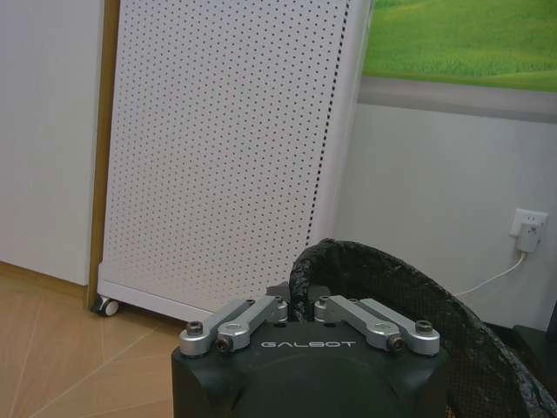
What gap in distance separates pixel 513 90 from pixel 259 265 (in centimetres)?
90.5

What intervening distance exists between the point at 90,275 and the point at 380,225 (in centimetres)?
88.9

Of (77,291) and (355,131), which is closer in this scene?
(77,291)

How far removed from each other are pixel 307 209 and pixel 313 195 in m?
0.032

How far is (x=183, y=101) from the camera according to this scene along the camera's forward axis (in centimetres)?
76.8

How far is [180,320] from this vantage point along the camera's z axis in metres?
0.942

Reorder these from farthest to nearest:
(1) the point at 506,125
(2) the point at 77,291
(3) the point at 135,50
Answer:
(1) the point at 506,125, (2) the point at 77,291, (3) the point at 135,50

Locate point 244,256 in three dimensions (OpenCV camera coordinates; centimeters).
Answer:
(-8.0, 9.6, 77.6)

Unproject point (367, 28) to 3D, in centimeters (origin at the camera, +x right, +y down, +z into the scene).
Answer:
(20.7, -43.6, 80.2)

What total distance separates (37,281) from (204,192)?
61.1cm

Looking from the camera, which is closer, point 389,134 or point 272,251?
point 272,251

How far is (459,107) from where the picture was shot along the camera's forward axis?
1.046m

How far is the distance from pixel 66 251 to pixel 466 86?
1.235 m

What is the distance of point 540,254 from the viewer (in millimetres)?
1037

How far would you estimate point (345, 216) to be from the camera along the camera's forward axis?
46.79 inches

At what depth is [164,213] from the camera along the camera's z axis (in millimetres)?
821

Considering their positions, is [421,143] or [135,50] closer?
[135,50]

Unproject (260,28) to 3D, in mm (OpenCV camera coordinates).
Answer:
(-39, -379, 699)

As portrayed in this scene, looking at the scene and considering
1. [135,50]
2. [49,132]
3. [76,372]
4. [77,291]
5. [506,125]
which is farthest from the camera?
[506,125]

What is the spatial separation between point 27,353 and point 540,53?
1.505 meters

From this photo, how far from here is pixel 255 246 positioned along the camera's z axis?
76.5cm

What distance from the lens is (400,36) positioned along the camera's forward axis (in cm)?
106.6

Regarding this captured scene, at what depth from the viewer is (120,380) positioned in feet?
2.256
